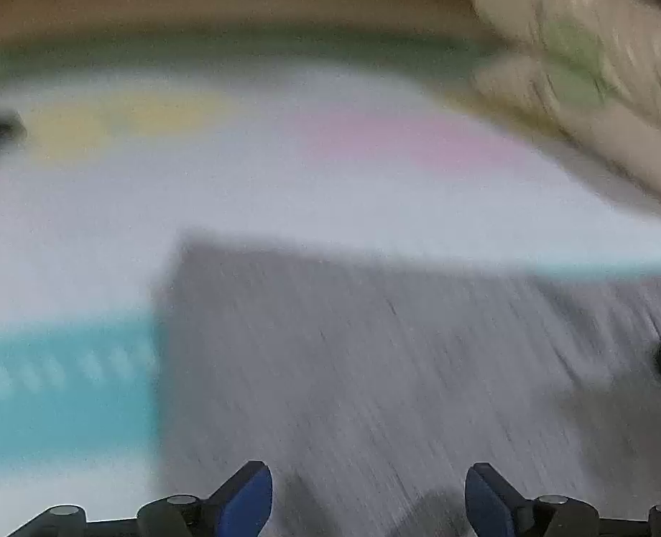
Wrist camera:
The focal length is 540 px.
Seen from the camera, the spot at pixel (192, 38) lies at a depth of 117.1 centimeters.
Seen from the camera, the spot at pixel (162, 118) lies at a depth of 67.4 centimeters.
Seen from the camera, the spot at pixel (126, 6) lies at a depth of 110.3 centimeters.
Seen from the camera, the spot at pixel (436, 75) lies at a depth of 105.9 centimeters.
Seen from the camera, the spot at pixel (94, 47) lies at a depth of 107.0 centimeters.
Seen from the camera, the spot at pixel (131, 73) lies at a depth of 91.1 centimeters.
